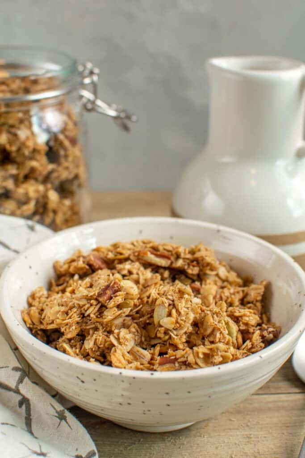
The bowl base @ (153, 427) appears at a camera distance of 41.4 centimeters.
